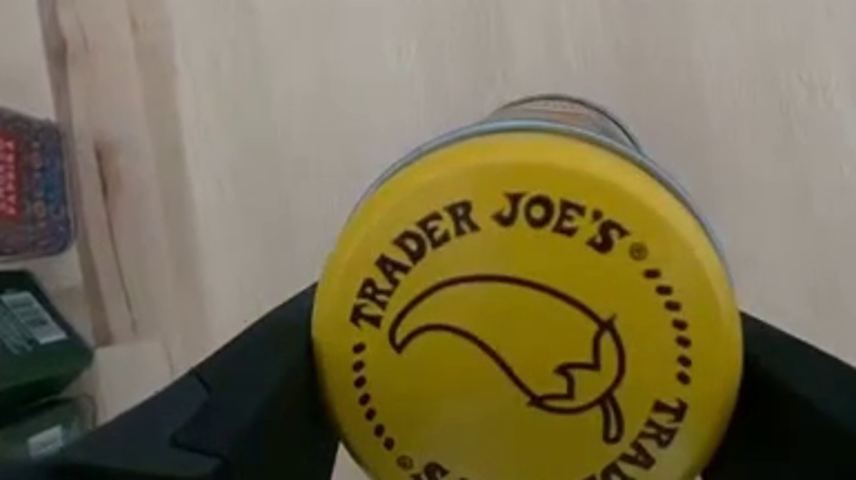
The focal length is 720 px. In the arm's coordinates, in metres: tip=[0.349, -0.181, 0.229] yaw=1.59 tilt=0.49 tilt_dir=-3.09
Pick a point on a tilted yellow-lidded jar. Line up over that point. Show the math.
Tilted yellow-lidded jar: pixel (525, 358)
Going straight down, the gripper lands at: (515, 318)
Error right in the image ≈ -0.001 m
Error up in the image ≈ -0.004 m
Image right, in the arm's axes = (cos(yaw), sin(yaw)) = (cos(1.59), sin(1.59)) = (-0.019, 1.000)
Image up, in the arm's axes = (-sin(yaw), cos(yaw)) = (-1.000, -0.019)
Move = error right × image right + error up × image up = -0.001 × (-0.019, 1.000) + (-0.004) × (-1.000, -0.019) = (0.004, -0.001) m
Goal = tip + move = (0.349, -0.181) + (0.004, -0.001) = (0.353, -0.182) m
Distance to move = √(0.004² + (-0.001)²) = 0.004 m
Lined up before moving (within 0.02 m)? 0.004 < 0.02, so yes
